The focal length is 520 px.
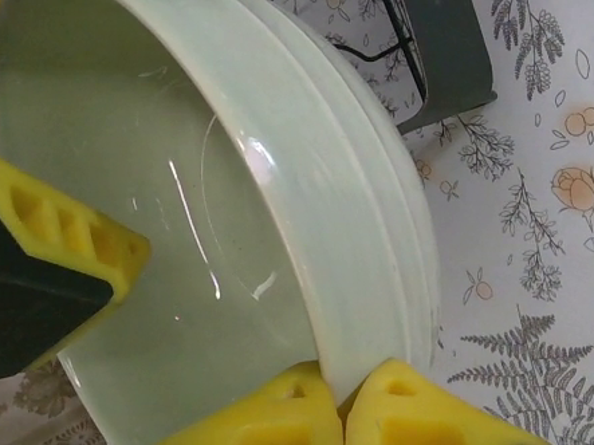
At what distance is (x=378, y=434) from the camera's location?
69mm

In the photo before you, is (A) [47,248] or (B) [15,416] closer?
(A) [47,248]

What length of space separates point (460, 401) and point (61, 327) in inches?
3.21

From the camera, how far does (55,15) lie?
0.444ft

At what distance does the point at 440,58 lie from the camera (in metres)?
0.162

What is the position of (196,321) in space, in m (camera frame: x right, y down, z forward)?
(-0.037, 0.036, 0.196)

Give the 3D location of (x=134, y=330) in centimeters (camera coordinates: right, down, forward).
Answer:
(-5.8, 3.9, 19.5)

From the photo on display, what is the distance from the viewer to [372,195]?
0.094 metres

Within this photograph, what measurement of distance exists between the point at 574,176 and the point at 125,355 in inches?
7.32

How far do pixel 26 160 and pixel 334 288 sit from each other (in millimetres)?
136

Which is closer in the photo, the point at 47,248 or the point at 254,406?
the point at 254,406

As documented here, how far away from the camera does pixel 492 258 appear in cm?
23.5

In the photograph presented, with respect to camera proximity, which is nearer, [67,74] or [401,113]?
[67,74]

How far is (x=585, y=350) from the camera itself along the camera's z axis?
0.715 feet

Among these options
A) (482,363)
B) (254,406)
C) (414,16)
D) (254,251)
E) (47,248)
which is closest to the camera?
(254,406)

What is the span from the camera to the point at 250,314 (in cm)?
18.9

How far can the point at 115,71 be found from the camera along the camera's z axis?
167 mm

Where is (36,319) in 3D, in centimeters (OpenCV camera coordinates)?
(-5.0, 1.9, 10.4)

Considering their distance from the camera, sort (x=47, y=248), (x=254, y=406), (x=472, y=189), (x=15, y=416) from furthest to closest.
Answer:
(x=15, y=416), (x=472, y=189), (x=47, y=248), (x=254, y=406)

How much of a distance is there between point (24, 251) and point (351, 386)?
6.1 centimetres

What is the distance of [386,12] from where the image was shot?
238 mm

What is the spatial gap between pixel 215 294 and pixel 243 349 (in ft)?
0.073
